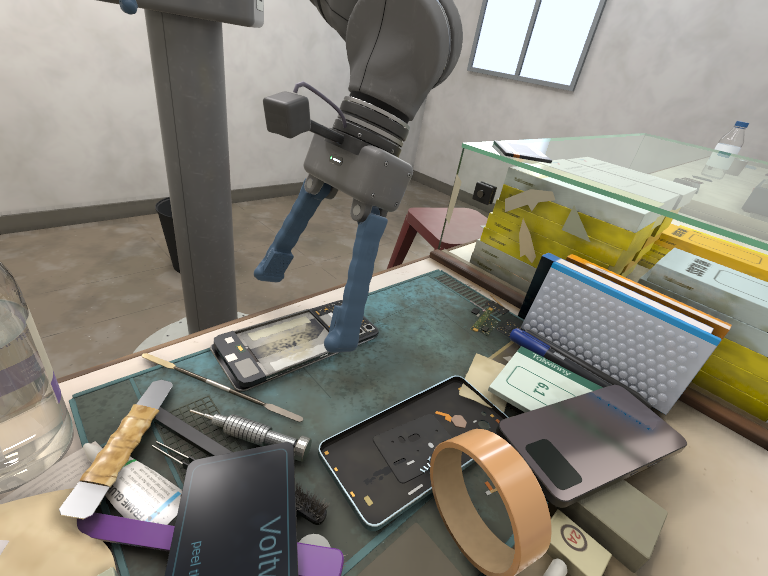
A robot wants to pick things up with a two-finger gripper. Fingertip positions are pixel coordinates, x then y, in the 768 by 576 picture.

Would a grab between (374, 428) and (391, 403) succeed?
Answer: No

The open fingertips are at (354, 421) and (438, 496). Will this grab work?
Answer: No

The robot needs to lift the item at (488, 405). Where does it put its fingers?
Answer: [[387, 400], [403, 419]]

